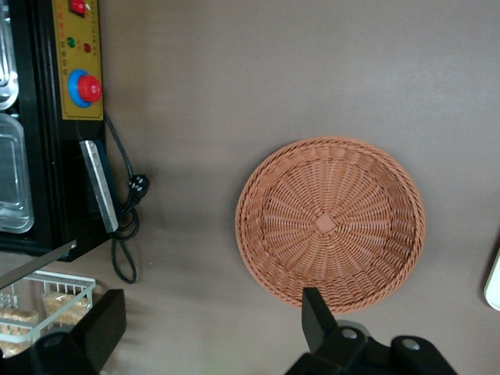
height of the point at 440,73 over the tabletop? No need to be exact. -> ~0 mm
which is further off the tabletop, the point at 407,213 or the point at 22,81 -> the point at 22,81
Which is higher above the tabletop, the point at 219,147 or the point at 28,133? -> the point at 28,133
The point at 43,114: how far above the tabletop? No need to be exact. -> ~135 mm
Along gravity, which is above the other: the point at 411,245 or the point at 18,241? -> the point at 18,241
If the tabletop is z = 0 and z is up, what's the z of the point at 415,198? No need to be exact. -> ~53 mm
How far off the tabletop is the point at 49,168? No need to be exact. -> ~136 mm
